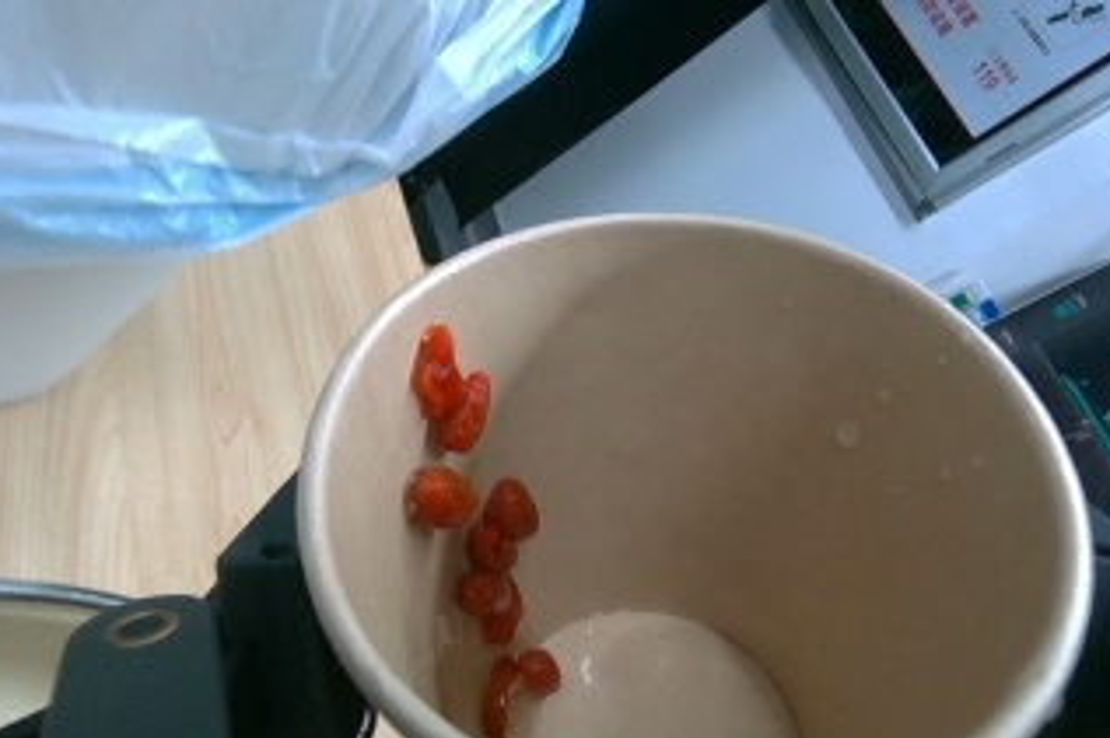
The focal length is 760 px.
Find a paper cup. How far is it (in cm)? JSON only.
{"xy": [695, 526], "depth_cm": 13.2}
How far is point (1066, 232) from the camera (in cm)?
137.1
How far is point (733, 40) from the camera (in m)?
1.577
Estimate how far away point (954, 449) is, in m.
0.085
